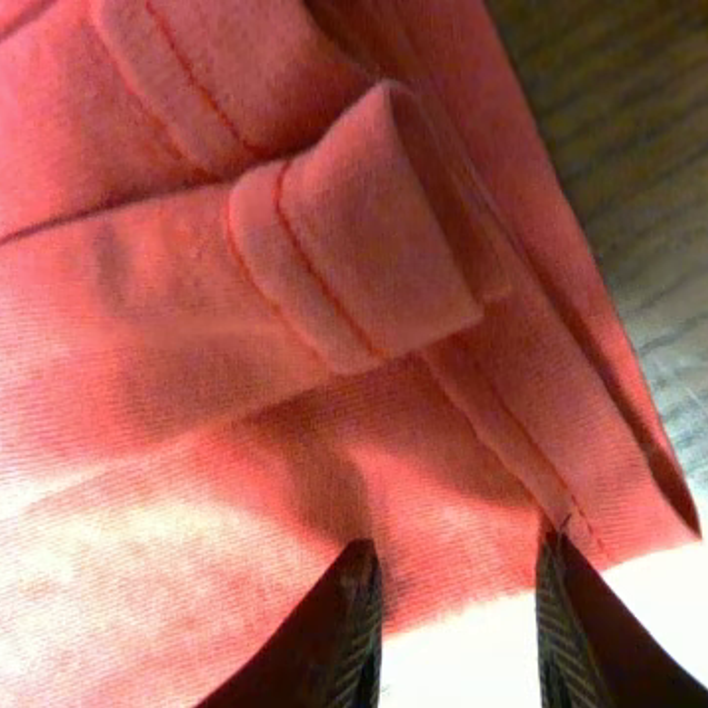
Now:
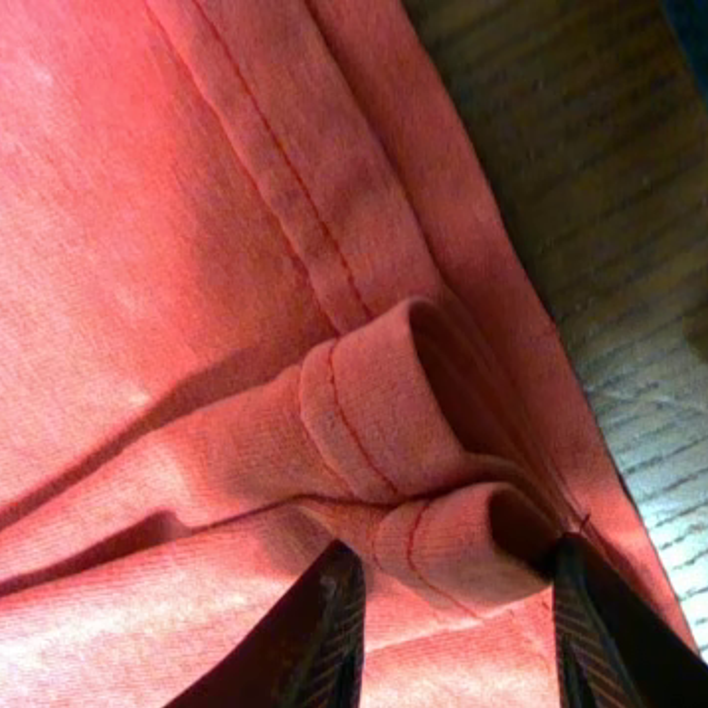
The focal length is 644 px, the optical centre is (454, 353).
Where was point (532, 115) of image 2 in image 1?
out of view
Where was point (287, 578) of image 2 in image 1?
[112, 307]
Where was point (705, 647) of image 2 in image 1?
[664, 418]
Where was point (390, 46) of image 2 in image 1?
out of view
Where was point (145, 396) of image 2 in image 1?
out of view
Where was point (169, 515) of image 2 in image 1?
out of view
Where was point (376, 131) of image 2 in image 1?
out of view
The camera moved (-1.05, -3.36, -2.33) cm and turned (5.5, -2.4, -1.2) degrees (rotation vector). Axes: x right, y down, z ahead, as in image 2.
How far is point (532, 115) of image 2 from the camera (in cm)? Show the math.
Same point in image 1: out of view, so can't triangulate
Depth: about 9.0 cm
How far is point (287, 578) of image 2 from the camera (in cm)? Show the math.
Same point in image 1: (112, 307)
Lens distortion: small
With the camera's turn undone = (112, 307) rotated by (-5.5, 2.4, 1.2) degrees = (147, 363)
Shift in y = 363 - 578 = -215 px
Pixels from centre = 363 - 353 = 10 px
Depth = (focal length * move down - pixels from centre * move ahead) / shift = (644 * (-3.36) - 10 * (-2.33)) / (-215) = (-2163.84 - (-23.3)) / (-215) = -2140.54 / (-215) = 10.0 cm
